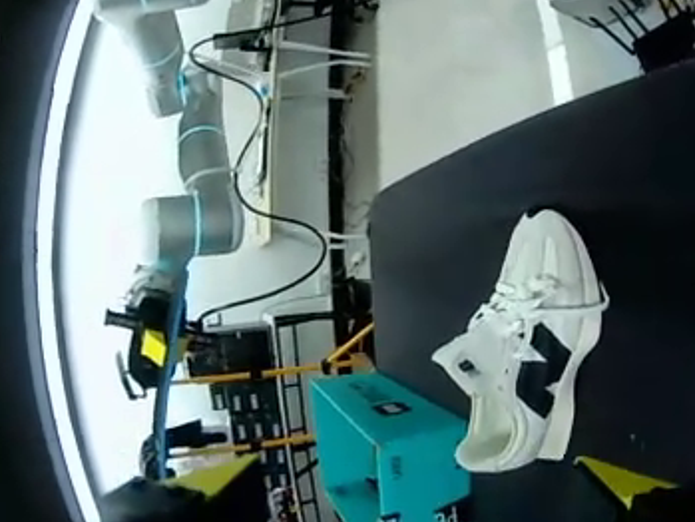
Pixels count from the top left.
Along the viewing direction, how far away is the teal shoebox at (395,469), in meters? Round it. about 0.53 m
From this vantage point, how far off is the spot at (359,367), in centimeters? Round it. about 310 cm
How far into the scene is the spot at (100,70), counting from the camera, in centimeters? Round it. about 296 cm
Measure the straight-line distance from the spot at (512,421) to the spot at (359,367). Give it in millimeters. about 2806 mm
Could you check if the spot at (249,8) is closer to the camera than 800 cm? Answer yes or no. yes
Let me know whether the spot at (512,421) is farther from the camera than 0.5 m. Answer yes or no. no
